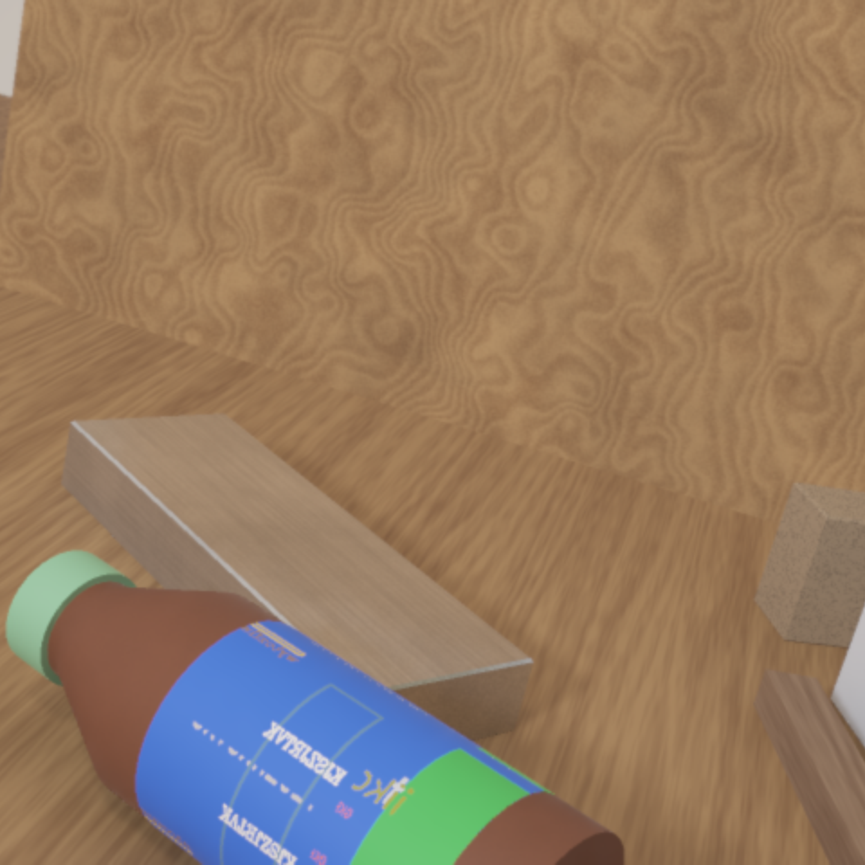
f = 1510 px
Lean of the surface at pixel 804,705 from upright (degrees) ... 90 deg
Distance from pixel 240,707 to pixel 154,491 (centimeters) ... 15.1 cm
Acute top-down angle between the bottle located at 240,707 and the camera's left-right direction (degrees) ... 39 deg
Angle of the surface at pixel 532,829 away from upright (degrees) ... 80 deg
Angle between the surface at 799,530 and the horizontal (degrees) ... 90 deg
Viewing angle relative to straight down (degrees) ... 70 deg
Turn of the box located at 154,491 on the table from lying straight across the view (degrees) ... 52 deg
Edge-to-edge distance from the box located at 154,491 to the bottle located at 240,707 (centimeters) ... 1.6 cm
